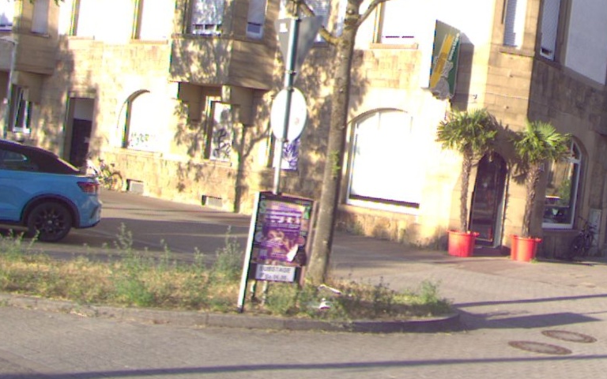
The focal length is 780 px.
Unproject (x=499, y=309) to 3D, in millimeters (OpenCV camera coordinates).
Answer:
(3033, 1810, 11806)

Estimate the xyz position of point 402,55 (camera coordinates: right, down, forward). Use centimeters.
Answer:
(260, -335, 2018)

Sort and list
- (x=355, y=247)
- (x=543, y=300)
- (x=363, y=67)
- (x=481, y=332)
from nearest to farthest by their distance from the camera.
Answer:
(x=481, y=332) < (x=543, y=300) < (x=355, y=247) < (x=363, y=67)

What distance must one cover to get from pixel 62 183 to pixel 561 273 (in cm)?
1037

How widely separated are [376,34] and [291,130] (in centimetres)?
1275

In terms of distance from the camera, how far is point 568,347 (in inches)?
368

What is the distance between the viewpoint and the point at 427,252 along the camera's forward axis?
61.4 feet

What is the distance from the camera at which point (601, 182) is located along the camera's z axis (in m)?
22.7

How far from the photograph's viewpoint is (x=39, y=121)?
3108 cm

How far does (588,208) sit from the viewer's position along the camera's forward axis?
22.2 m

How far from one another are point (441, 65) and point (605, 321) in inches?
333

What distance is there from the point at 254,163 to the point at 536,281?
1051 cm

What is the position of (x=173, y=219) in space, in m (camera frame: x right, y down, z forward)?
(-3.21, 0.74, 20.91)

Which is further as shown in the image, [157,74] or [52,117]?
[52,117]

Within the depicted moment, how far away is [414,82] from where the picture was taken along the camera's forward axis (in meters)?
19.9

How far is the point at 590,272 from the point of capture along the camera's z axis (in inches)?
696

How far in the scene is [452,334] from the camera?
30.9ft

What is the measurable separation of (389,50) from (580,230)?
761 centimetres

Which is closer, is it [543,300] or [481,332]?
[481,332]

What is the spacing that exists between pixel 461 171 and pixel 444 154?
686 mm

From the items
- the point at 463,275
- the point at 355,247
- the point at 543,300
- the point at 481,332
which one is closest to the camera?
the point at 481,332

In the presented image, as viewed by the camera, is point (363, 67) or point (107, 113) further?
point (107, 113)

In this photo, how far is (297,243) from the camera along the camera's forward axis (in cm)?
858
